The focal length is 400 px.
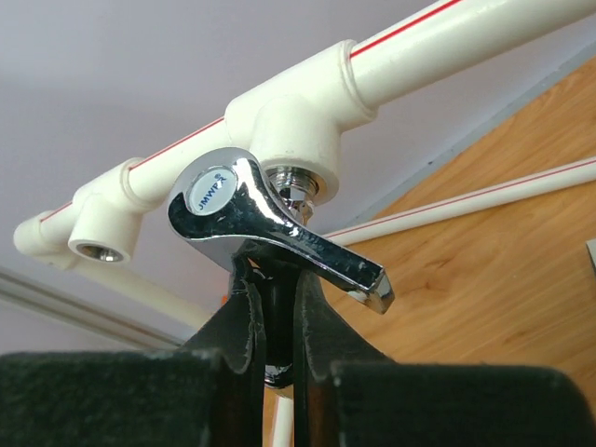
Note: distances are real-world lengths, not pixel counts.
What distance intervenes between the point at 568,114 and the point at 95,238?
56.7cm

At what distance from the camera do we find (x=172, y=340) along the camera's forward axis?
0.759m

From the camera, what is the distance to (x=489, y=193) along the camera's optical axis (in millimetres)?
512

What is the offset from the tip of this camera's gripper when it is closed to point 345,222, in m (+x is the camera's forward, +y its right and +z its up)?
(0.527, 0.084, 0.021)

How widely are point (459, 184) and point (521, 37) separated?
469 millimetres

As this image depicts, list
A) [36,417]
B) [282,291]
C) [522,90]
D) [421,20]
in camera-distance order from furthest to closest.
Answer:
[522,90], [421,20], [282,291], [36,417]

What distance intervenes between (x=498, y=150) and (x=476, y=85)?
9.6 centimetres

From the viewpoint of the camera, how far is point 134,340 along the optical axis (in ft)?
2.291

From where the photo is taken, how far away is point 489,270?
481 mm

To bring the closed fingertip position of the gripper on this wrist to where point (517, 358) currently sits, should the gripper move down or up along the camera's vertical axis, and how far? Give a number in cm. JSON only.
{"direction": "down", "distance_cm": 12.0}

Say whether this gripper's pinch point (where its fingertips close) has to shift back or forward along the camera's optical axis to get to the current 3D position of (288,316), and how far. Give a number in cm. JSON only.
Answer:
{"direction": "back", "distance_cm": 3.3}

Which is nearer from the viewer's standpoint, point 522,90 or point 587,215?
point 587,215

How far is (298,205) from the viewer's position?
0.150 meters

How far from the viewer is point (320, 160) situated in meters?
0.151

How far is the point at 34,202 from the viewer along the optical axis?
0.517m

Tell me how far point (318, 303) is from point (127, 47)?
43.0cm

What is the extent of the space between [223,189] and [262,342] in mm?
53

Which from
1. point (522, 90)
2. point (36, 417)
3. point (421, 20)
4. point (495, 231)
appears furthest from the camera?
point (522, 90)

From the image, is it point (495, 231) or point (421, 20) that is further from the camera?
point (495, 231)

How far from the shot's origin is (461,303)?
0.482 m

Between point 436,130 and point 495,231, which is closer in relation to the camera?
point 495,231

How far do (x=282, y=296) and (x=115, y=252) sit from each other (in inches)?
6.46

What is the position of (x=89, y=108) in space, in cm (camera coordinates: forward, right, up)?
(46.0, -24.3, 13.4)

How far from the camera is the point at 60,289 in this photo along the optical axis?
617 mm

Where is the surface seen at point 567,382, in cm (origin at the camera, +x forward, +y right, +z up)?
(3.4, 2.3, -1.3)

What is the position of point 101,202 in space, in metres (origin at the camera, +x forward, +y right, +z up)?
(0.241, -0.120, 0.013)

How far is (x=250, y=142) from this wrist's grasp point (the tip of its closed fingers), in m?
0.063
